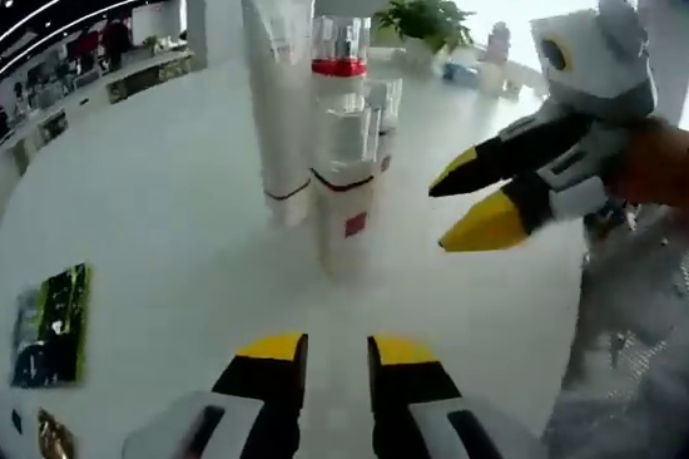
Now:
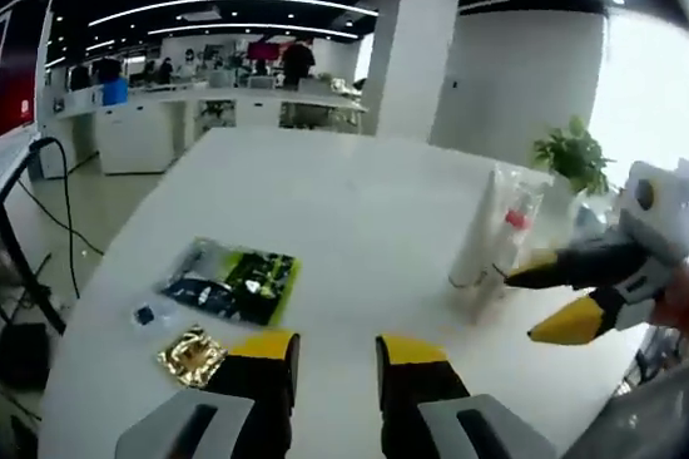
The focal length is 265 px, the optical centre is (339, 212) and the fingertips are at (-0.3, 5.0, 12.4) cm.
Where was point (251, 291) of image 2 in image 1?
[58, 336]
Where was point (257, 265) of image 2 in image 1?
[59, 295]
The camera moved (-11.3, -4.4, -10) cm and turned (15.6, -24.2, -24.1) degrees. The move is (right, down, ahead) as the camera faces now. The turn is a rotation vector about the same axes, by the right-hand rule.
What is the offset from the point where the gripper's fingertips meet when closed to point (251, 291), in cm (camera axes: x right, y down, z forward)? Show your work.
In image 1: (58, 336)
Lens distortion: too large to triangulate
Depth ~ 28.6 cm
Right of the camera ~ -10.3 cm
Down from the camera ~ 9.2 cm
Offset = (right, down, depth) - fingertips = (-10.3, 9.2, 28.6) - (-0.3, 5.0, 12.4) = (-10.0, 4.2, 16.2) cm
Between the fingers? no
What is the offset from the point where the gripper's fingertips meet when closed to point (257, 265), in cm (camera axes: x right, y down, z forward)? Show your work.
In image 1: (59, 295)
Lens distortion: too large to triangulate
Depth ~ 32.6 cm
Right of the camera ~ -10.6 cm
Down from the camera ~ 6.8 cm
Offset = (right, down, depth) - fingertips = (-10.6, 6.8, 32.6) - (-0.3, 5.0, 12.4) = (-10.3, 1.8, 20.2) cm
Between the fingers? no
